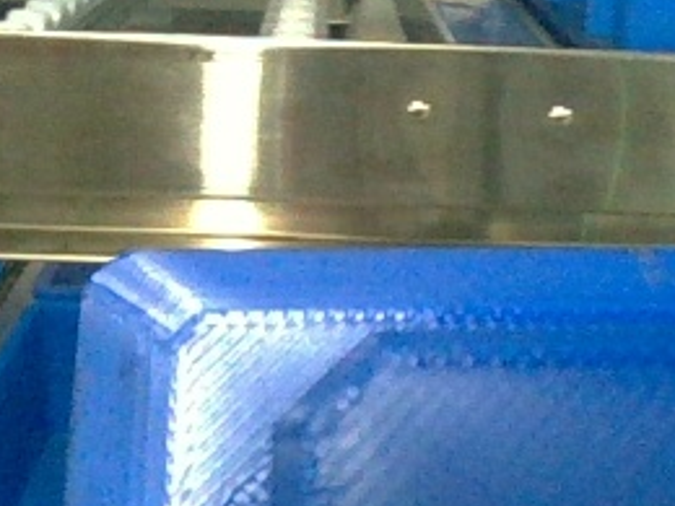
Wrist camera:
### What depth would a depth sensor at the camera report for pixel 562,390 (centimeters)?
6.9 cm

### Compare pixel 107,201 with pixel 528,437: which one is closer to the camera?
pixel 528,437

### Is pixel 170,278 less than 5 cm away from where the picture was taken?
no

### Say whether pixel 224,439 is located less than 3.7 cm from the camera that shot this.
no

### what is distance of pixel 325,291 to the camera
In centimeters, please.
7.3 cm

